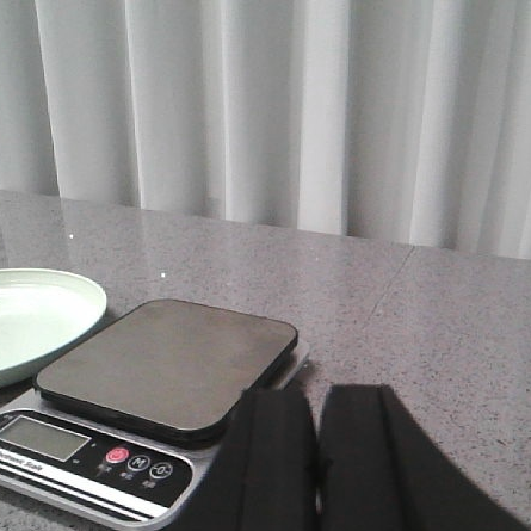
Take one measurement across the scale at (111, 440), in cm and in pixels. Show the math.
Real size ≈ 19.3 cm
Opposite edges: (40, 500), (264, 317)
Apparent size = √((264 - 40)² + (500 - 317)²) = 289 px
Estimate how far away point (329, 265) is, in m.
0.658
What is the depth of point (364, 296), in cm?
58.5
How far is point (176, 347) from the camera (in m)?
0.409
